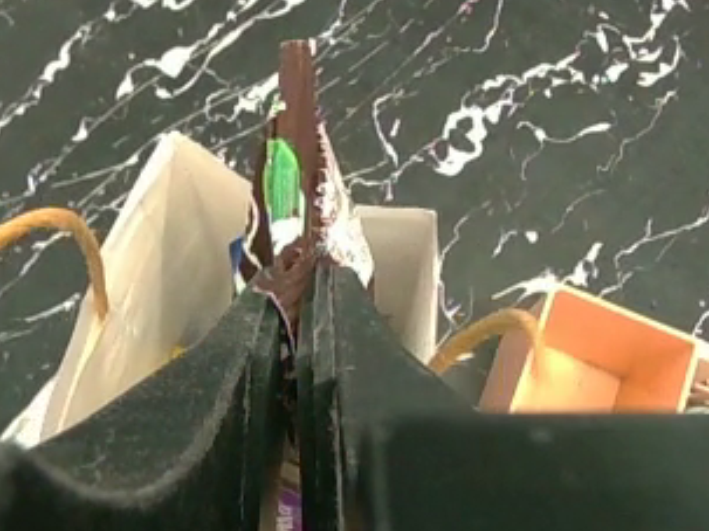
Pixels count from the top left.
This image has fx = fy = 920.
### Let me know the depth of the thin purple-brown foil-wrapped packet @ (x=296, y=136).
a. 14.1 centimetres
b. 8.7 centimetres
a

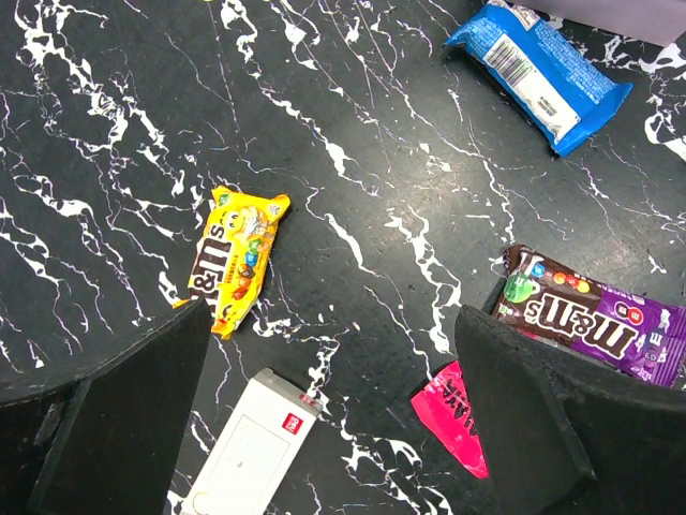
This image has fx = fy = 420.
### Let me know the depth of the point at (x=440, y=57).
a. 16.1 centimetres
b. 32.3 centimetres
b

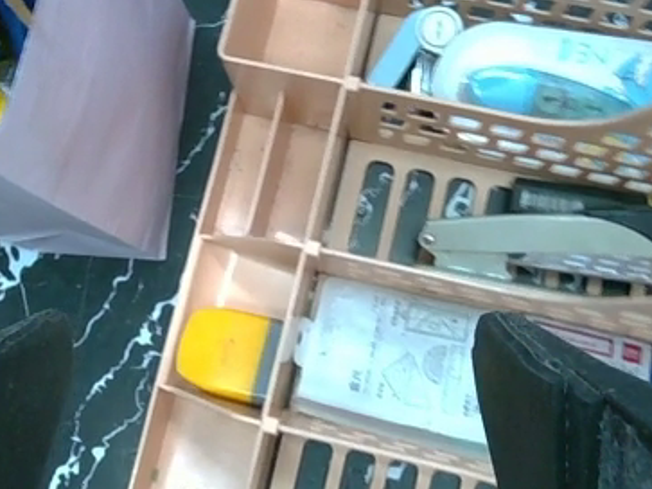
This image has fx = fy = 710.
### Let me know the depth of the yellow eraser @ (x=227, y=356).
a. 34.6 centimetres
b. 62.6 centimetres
a

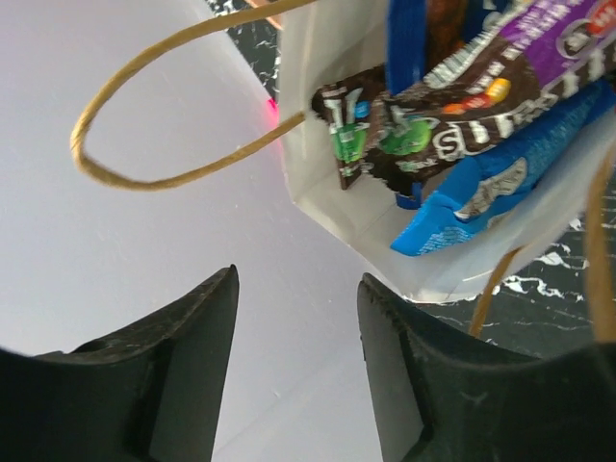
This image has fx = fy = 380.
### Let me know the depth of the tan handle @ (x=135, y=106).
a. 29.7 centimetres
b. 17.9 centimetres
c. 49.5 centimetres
c

